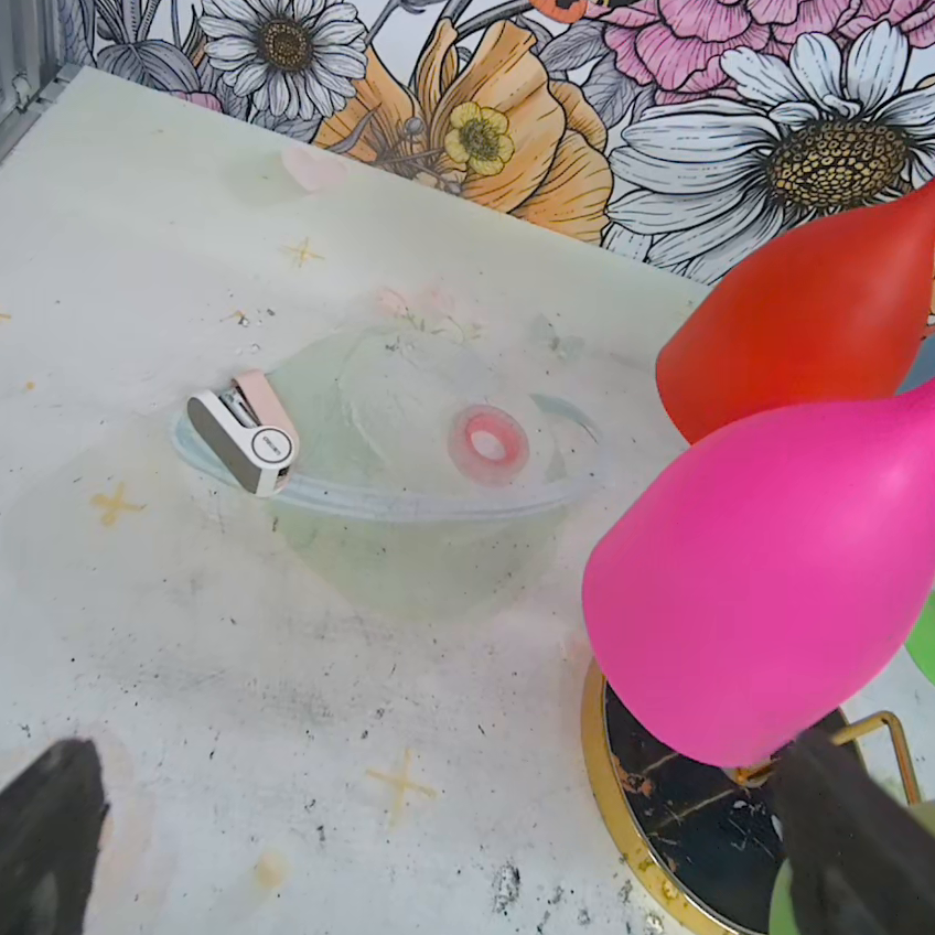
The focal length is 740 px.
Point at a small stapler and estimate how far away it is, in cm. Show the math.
Pixel: (245, 423)
Edge pixels: (223, 391), (282, 489)
Apparent size = √((282 - 223)² + (489 - 391)²) = 114 px
Actual size ≈ 6.0 cm
Depth = focal length × actual size / apparent size = 740 × 6.0 / 114 = 38.9 cm
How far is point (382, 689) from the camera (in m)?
0.356
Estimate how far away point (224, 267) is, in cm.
49.4
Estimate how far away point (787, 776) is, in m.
0.097
